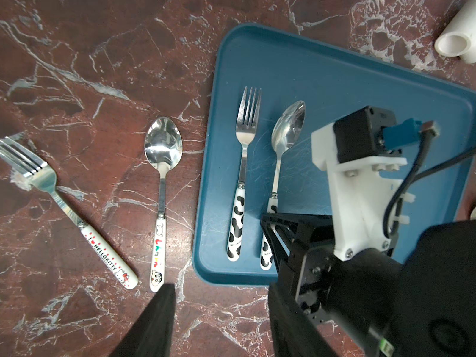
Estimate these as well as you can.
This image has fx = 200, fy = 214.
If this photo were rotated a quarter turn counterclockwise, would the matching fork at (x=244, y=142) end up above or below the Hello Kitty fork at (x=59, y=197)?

above

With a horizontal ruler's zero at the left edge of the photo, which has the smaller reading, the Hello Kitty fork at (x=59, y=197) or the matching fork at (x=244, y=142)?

the Hello Kitty fork

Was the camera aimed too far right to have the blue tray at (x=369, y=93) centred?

no

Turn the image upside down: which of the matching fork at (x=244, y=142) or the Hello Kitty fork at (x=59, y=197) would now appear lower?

the matching fork

